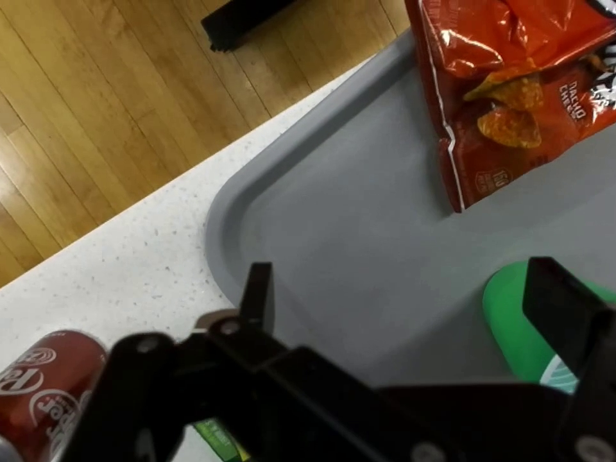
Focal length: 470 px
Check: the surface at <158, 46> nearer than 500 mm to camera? No.
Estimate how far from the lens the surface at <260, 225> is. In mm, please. 309 mm.
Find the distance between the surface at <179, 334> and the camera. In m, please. 0.332 m.
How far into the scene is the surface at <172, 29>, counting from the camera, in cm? 108.9 cm.
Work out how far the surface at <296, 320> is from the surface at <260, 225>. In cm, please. 7.1 cm.
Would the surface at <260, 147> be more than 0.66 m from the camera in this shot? No.
